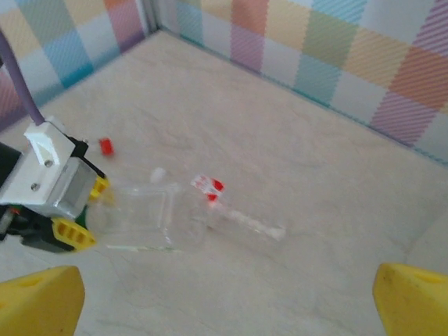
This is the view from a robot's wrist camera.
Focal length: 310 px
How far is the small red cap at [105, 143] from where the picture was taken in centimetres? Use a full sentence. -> Measured from the camera, the small red cap at [105, 143] is 53.7 cm away.
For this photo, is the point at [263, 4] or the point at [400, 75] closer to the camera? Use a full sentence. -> Of the point at [263, 4] and the point at [400, 75], nearest the camera position is the point at [400, 75].
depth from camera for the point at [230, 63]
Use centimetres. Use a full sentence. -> The point at [230, 63] is at a depth of 74.0 cm.
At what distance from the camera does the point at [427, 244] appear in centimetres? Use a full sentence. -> The depth at the point at [427, 244] is 38.3 cm.
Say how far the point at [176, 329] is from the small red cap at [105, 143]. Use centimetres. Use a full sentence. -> As the crow flies, the point at [176, 329] to the small red cap at [105, 143] is 32.3 cm.
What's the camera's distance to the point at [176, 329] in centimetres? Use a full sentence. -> From the viewpoint of this photo, the point at [176, 329] is 40.1 cm away.
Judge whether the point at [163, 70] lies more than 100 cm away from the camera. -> no
